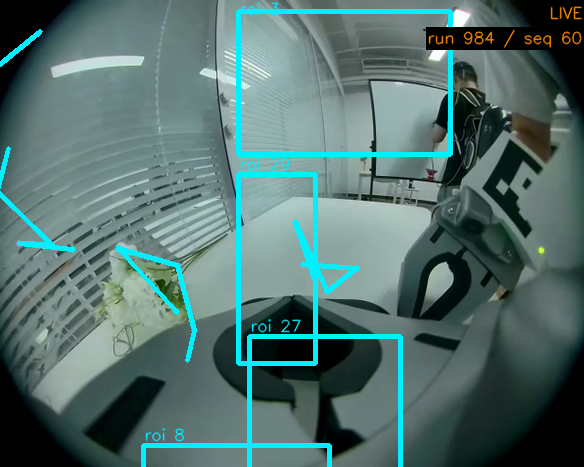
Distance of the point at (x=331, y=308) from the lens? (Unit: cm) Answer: About 8.1 cm.
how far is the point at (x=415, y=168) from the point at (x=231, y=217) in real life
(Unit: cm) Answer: About 147.5 cm.
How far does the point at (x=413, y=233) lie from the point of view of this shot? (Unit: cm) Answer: About 28.4 cm.
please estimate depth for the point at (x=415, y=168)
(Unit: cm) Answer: About 92.4 cm.
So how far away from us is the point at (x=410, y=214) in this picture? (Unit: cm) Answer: About 38.5 cm.
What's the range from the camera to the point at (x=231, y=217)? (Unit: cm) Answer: About 38.0 cm.
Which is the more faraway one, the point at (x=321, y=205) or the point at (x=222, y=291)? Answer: The point at (x=321, y=205).
